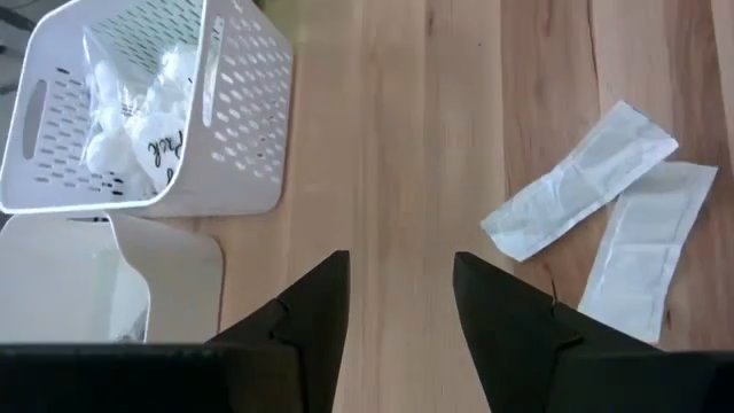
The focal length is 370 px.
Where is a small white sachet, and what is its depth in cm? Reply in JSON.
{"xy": [625, 145], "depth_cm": 15.0}
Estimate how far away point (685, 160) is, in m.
0.156
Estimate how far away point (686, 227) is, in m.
0.150
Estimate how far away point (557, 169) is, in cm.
17.5
